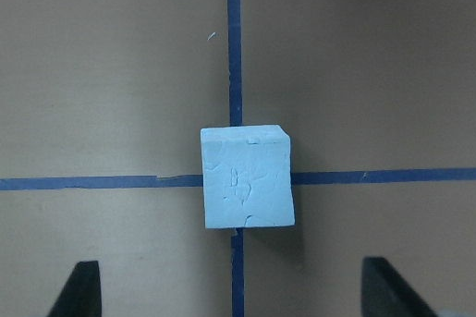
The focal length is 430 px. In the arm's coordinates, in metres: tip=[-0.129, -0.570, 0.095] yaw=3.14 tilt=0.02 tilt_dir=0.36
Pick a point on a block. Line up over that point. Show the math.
Block: at (246, 159)
Spot straight below the gripper: (217, 184)
Error right in the image ≈ 0.018 m
Error up in the image ≈ 0.015 m
Image right, in the arm's axes = (cos(yaw), sin(yaw)) = (cos(3.14), sin(3.14)) = (-1.000, 0.002)
Image up, in the arm's axes = (-sin(yaw), cos(yaw)) = (-0.002, -1.000)
Move = error right × image right + error up × image up = 0.018 × (-1.000, 0.002) + 0.015 × (-0.002, -1.000) = (-0.018, -0.015) m
New position = tip + move = (-0.129, -0.570) + (-0.018, -0.015) = (-0.147, -0.585) m
Distance to move = √((-0.018)² + (-0.015)²) = 0.023 m
Lined up to begin with (within 0.02 m)? 0.023 ≥ 0.02, so no
